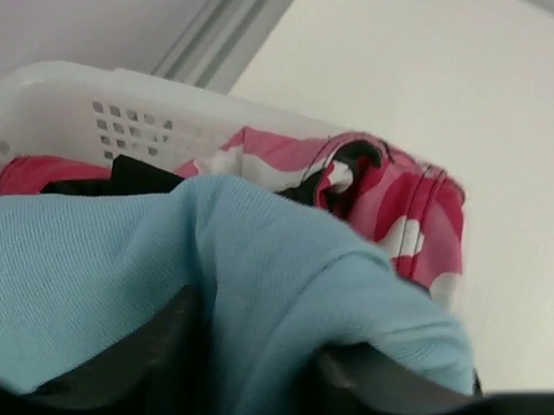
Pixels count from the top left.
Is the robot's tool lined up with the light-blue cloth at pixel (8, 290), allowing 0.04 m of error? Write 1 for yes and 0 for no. 0
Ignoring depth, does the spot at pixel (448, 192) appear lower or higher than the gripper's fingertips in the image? higher
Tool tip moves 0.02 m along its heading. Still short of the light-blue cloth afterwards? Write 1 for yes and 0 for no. 0
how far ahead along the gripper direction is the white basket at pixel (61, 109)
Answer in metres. 0.153 m
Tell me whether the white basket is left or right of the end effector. left
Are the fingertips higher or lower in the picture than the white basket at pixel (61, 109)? lower
